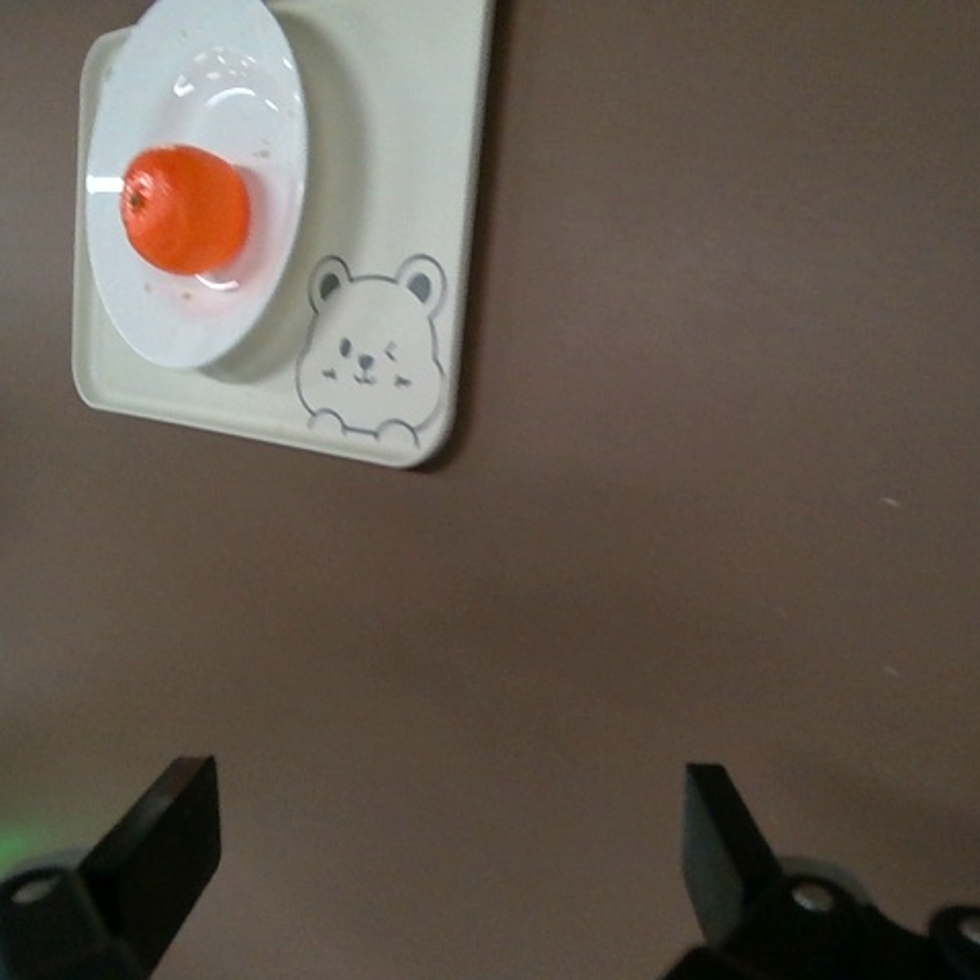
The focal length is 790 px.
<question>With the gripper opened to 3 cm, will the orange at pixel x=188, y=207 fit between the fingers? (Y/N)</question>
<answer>N</answer>
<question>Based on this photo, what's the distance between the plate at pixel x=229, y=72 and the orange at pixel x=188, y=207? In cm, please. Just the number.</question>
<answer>10.2</answer>
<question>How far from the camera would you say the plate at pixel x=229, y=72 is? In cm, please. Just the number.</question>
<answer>47.6</answer>
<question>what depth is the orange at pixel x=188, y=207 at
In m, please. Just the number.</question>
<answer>0.441</answer>
